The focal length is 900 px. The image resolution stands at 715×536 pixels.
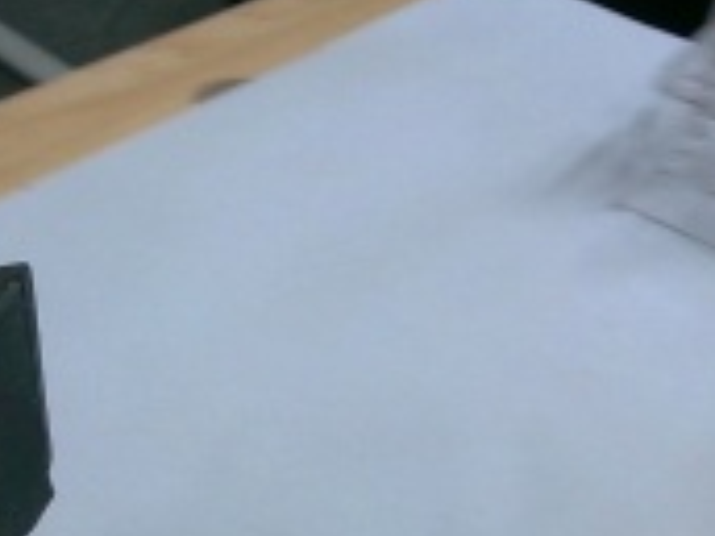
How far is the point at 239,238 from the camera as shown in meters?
0.391

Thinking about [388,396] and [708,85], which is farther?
[708,85]

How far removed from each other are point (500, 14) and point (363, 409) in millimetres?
368

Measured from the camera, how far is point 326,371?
1.100 feet

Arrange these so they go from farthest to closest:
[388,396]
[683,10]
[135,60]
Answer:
[683,10], [135,60], [388,396]

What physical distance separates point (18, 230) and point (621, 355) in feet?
0.833

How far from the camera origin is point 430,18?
0.583m

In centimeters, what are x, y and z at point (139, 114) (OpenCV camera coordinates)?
(-11.8, -8.4, 49.3)

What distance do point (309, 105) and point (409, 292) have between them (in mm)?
154

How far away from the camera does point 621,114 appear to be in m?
0.511

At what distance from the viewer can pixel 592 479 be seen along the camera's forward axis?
1.009 ft

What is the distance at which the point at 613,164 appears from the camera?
1.543 ft

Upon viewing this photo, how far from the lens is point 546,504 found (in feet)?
0.976

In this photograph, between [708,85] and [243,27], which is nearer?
[708,85]

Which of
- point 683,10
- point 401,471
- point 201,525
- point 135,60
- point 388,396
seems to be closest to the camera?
point 201,525

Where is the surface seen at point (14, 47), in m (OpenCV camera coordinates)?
(-0.626, -0.403, 1.662)

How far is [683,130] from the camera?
41.2 centimetres

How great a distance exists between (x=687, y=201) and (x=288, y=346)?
0.223m

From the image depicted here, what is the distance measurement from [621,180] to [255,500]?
0.265 meters

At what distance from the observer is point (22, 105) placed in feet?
1.605

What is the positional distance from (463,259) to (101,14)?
1.675 m

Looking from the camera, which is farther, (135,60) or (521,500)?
(135,60)

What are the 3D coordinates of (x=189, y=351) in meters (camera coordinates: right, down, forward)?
(-0.062, 0.031, 0.337)
